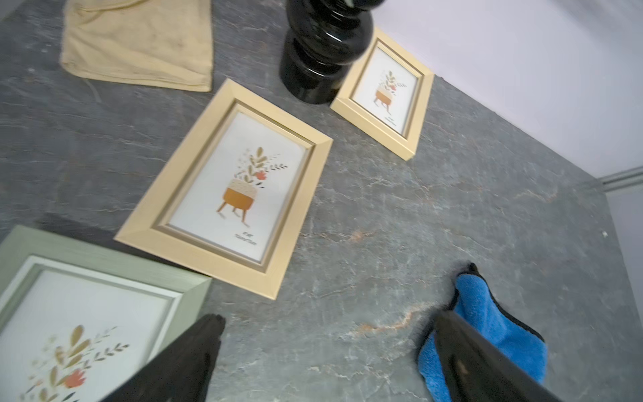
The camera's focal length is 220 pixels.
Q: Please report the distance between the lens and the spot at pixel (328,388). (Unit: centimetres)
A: Roughly 22.6 cm.
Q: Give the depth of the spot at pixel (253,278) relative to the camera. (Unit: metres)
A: Looks like 0.213 m.
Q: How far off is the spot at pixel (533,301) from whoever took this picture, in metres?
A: The depth is 0.370 m.
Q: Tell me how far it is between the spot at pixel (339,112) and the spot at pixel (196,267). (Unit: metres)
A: Approximately 0.256 m.
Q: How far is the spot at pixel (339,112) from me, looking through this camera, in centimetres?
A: The depth is 32.8 cm.
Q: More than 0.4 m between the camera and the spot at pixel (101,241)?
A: No
